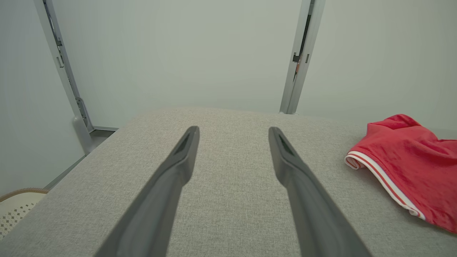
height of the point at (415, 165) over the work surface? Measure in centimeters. Its height is 4.5 cm.
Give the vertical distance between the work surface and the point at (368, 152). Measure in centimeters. Its height is 3.9 cm.
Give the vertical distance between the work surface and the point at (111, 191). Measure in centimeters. Its height is 0.0 cm.
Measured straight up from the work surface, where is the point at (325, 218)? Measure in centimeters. It's 16.0 cm up.
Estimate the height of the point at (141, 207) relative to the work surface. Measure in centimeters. Its height is 16.0 cm.
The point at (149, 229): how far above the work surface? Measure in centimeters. Its height is 15.7 cm.
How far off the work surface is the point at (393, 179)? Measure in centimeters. It's 2.2 cm up.
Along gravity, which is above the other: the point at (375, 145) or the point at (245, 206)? The point at (375, 145) is higher.
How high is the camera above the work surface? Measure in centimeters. The camera is at 21.6 cm.
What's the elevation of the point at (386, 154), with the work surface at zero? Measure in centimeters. Its height is 4.4 cm.
